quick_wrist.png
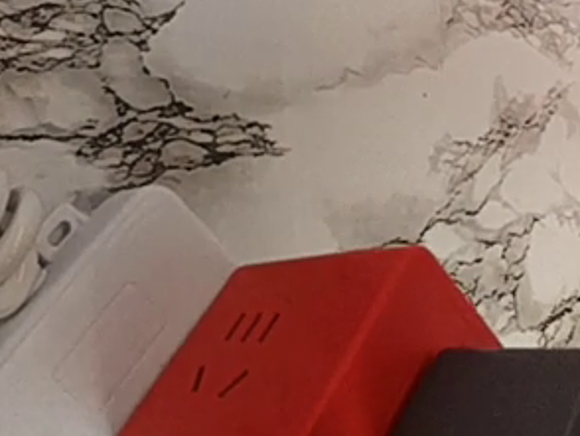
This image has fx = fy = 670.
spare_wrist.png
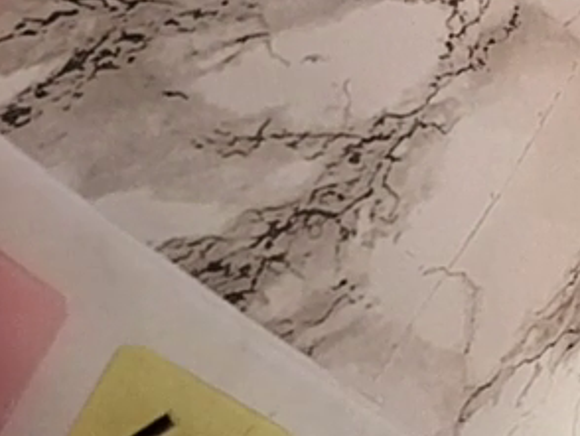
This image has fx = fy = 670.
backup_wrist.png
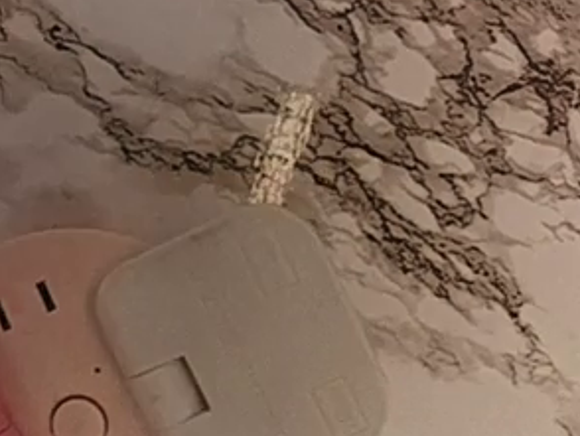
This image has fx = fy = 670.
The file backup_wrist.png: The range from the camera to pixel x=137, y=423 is 16 cm.
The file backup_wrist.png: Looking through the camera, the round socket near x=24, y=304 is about 16 cm away.
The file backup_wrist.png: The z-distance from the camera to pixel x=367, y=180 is 22 cm.
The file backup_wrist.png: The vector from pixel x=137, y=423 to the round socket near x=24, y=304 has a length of 4 cm.
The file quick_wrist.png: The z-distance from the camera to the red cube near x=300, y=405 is 11 cm.
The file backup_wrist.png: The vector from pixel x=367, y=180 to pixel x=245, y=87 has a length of 5 cm.
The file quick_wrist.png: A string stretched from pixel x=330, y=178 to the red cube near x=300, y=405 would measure 13 cm.
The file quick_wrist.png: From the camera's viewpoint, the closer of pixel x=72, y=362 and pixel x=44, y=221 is pixel x=72, y=362.
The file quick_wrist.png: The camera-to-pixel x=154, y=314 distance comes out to 15 cm.
